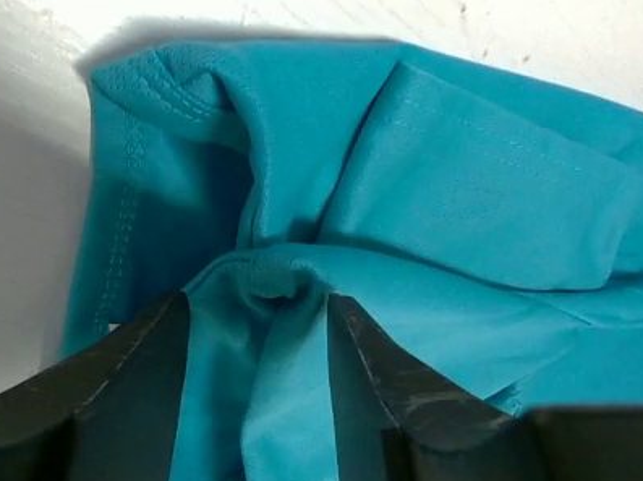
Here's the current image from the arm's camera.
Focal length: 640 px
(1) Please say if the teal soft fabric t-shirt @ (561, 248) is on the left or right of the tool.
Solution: right
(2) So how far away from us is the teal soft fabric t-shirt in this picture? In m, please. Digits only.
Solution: 0.241
